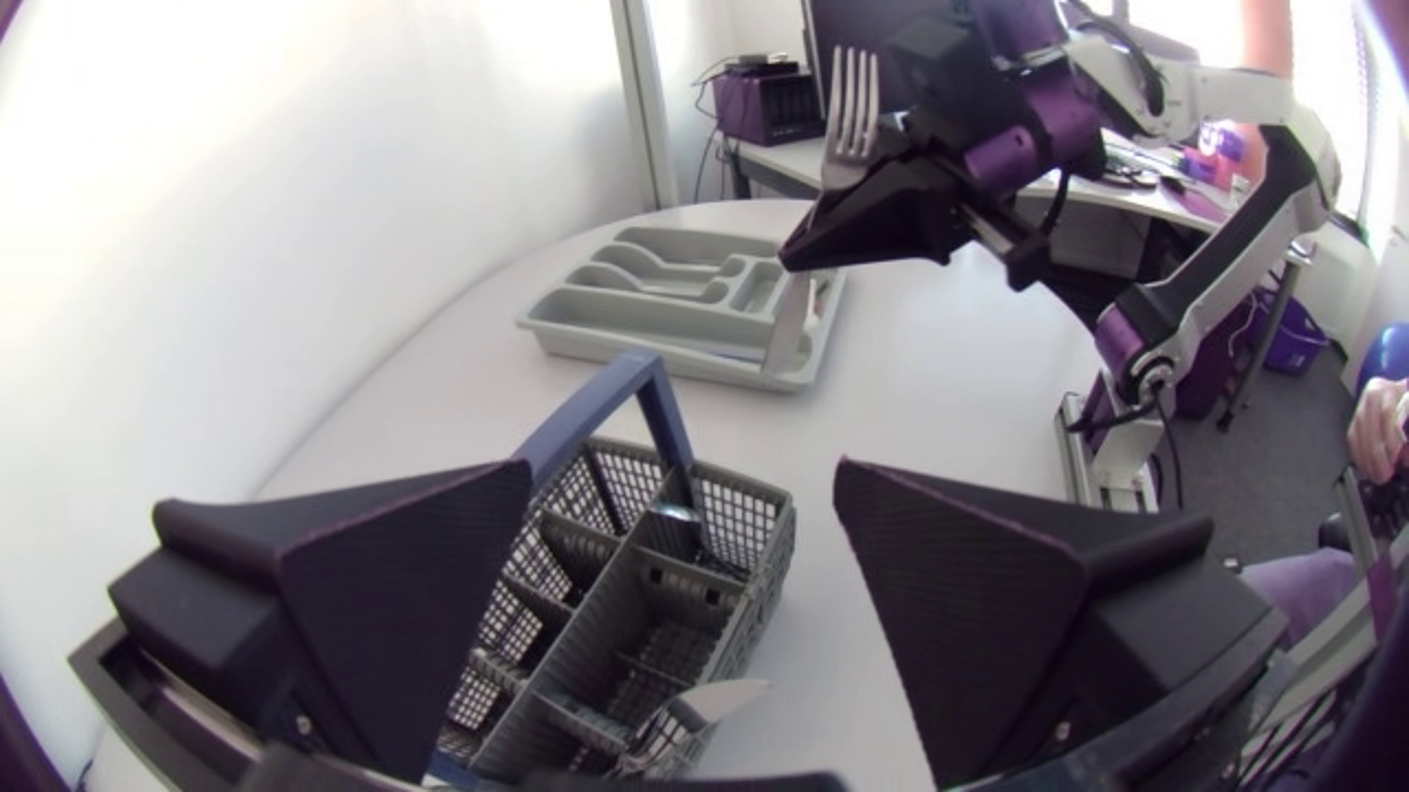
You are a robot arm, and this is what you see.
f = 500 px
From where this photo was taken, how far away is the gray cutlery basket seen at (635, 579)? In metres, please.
0.269 m

